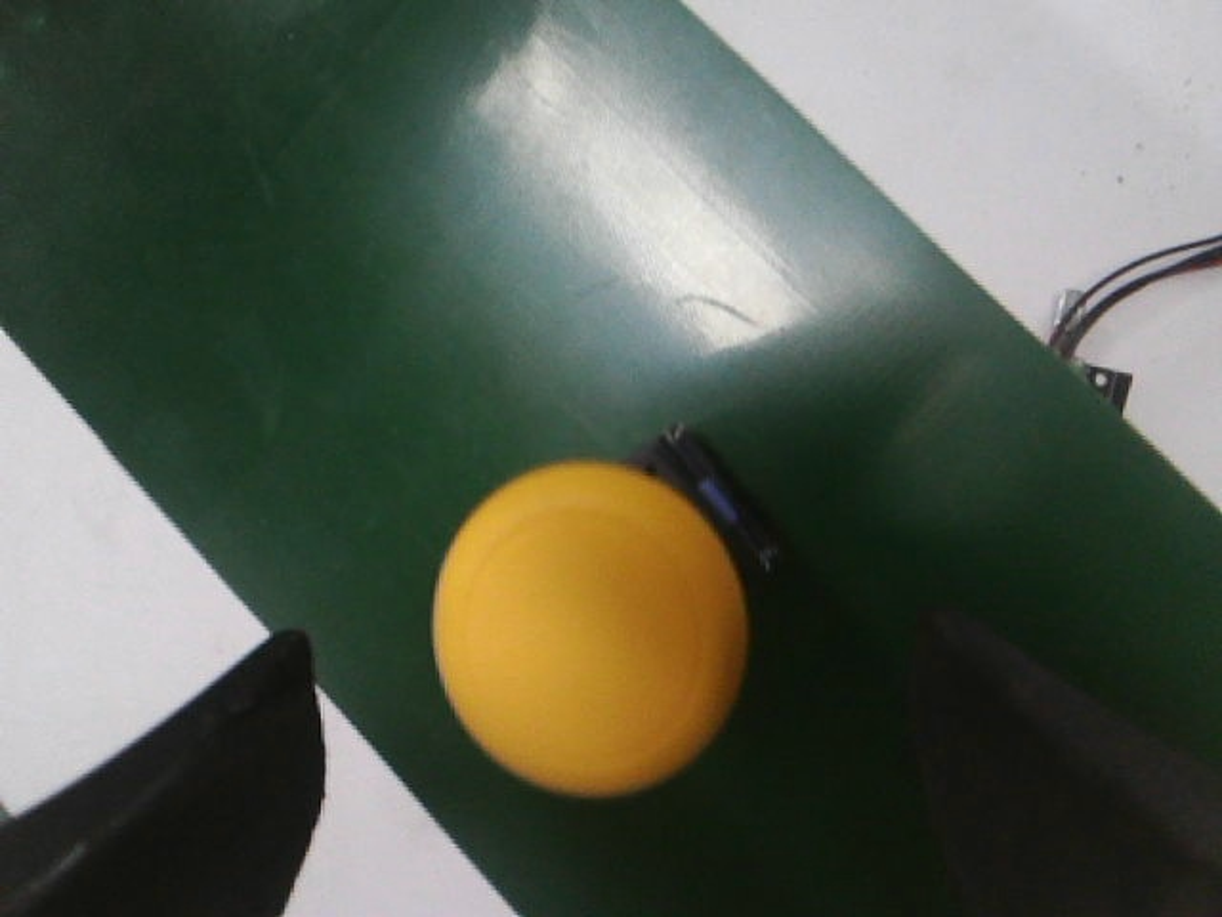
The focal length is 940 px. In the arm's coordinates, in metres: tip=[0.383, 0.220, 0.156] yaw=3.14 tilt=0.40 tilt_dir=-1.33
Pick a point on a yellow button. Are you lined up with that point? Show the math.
Yellow button: at (592, 606)
Going straight down, the gripper lands at: (630, 691)
Error right in the image: about -0.005 m
Error up in the image: about 0.010 m
Image right, in the arm's axes = (cos(yaw), sin(yaw)) = (cos(3.14), sin(3.14)) = (-1.000, 0.002)
Image up, in the arm's axes = (-sin(yaw), cos(yaw)) = (-0.002, -1.000)
Move = error right * image right + error up * image up = -0.005 * (-1.000, 0.002) + 0.010 * (-0.002, -1.000) = (0.005, -0.010) m
New position = tip + move = (0.383, 0.220) + (0.005, -0.010) = (0.388, 0.210) m
Distance to move = sqrt(0.005^2 + (-0.010)^2) = 0.011 m
Lined up (within 0.02 m)? 0.011 < 0.02, so yes
